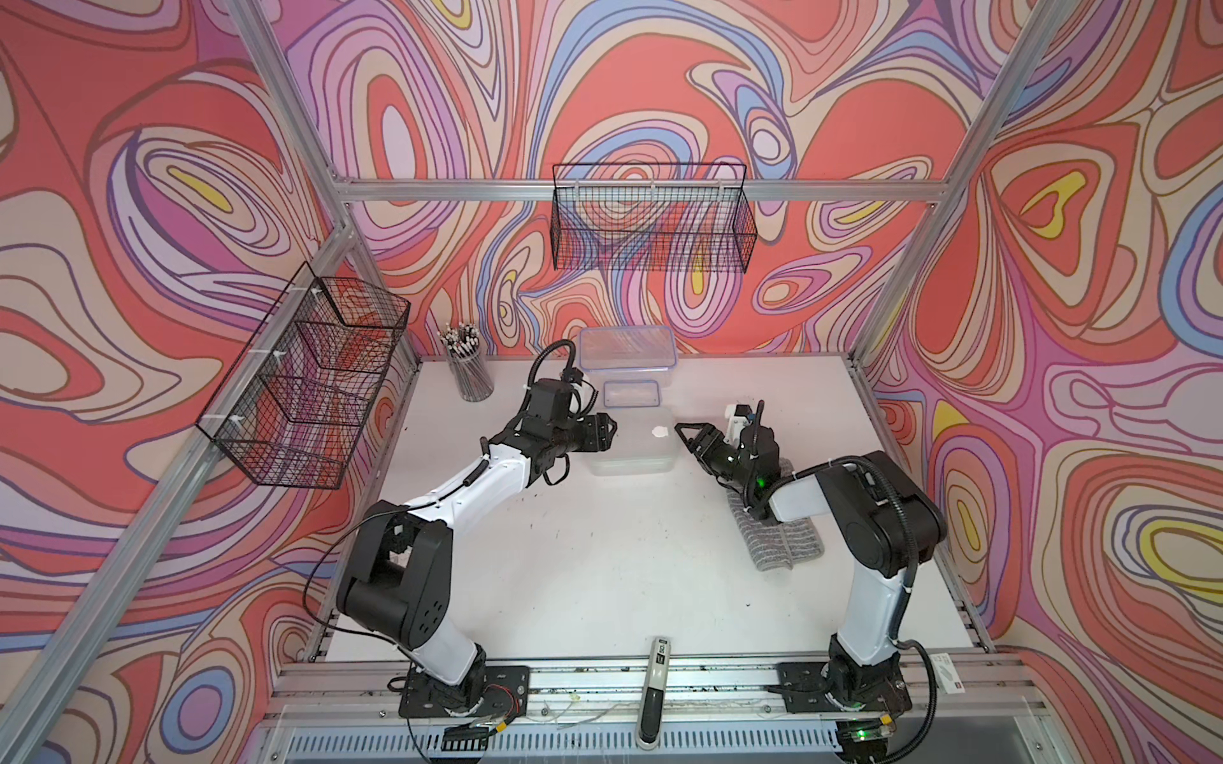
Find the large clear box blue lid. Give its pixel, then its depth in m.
(604, 353), 1.249 m
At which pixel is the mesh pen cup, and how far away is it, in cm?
(474, 381), 109.3 cm
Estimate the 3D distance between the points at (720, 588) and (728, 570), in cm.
3.7
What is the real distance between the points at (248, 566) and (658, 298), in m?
0.936
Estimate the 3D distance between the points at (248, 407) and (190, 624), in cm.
29.3
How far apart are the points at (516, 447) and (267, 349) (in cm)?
43.1
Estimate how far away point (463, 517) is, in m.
0.507
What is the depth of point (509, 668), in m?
0.760
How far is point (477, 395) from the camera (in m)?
1.118
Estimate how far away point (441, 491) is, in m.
0.522
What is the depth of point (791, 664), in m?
0.772
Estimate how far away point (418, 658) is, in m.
0.546
